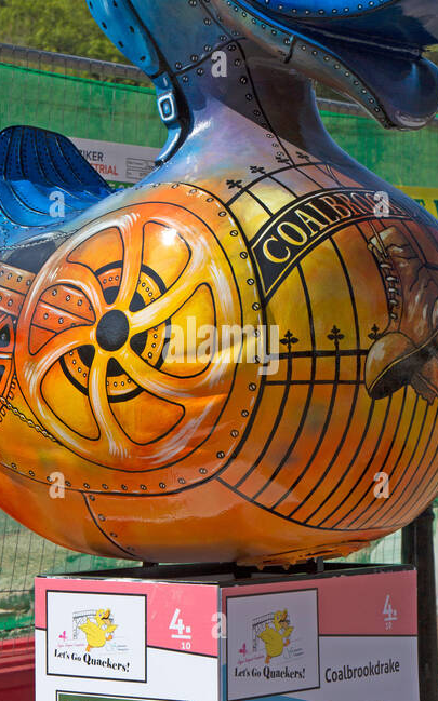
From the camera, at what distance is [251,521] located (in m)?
2.99

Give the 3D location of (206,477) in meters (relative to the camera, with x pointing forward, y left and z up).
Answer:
(2.91, 0.03, -0.25)

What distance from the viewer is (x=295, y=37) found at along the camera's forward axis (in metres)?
3.03

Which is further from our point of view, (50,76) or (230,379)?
(50,76)

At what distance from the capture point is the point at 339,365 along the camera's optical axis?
9.44 feet

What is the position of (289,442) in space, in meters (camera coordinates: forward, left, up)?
(2.88, -0.14, -0.18)

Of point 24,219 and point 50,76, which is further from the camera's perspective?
point 50,76

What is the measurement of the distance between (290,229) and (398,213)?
0.32 meters

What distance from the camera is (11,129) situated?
3.47 meters

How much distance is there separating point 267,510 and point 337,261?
1.69 feet

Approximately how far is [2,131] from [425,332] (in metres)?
1.09

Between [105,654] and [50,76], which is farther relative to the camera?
[50,76]

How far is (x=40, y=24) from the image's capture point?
4640 cm

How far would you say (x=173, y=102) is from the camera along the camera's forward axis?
3316 mm

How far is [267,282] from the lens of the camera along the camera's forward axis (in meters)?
2.85

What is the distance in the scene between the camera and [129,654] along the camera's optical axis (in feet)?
10.3

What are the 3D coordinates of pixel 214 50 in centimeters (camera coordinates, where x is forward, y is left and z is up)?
(320, 1, 64)

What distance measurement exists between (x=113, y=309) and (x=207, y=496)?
413mm

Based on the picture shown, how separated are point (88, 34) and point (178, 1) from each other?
4456 cm

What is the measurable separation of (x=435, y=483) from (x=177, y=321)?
75 cm

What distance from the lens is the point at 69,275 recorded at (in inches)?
118
